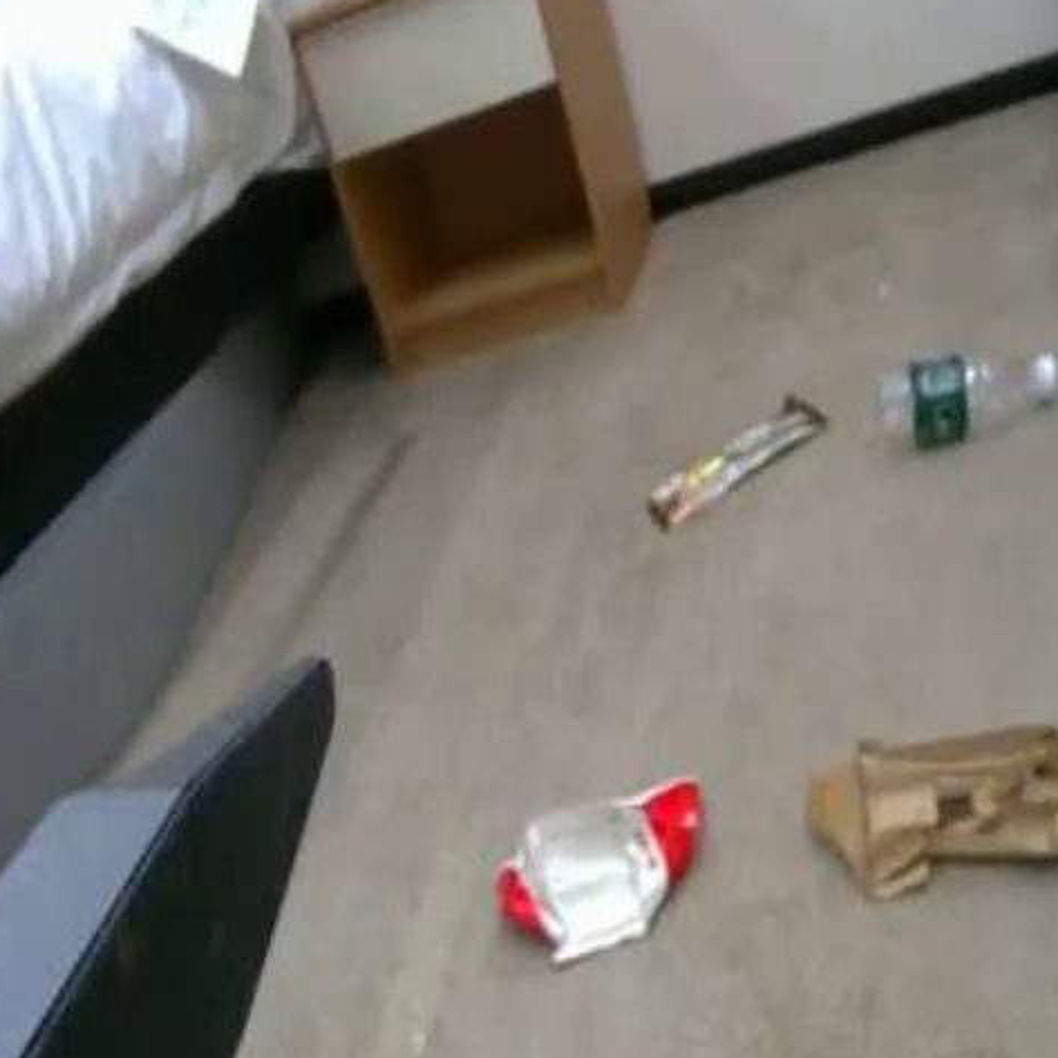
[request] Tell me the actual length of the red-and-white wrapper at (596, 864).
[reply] 14.4 cm.
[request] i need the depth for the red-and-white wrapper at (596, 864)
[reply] 78.6 cm.
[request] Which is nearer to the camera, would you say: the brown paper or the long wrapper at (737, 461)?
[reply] The brown paper.
